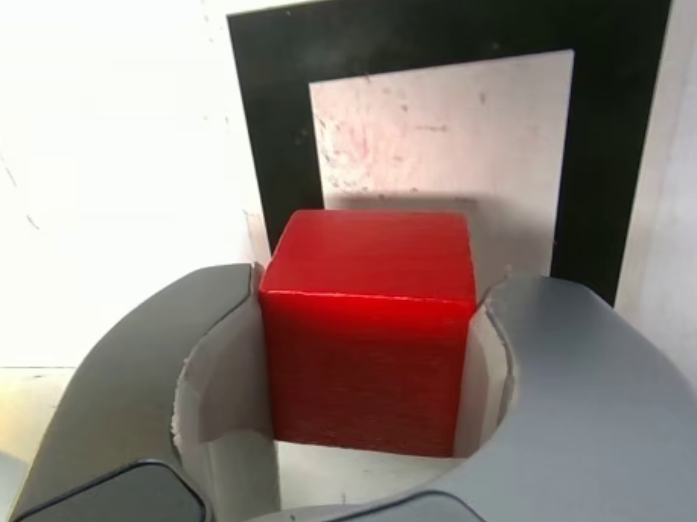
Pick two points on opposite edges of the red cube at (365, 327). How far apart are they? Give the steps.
True span ≈ 5.5 cm
Endpoints: (354, 447), (376, 210)
Span in pixels = √((376 − 354)² + (447 − 210)²) = 238 px
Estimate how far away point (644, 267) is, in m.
0.160
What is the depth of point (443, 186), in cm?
15.8
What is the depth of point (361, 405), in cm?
12.0
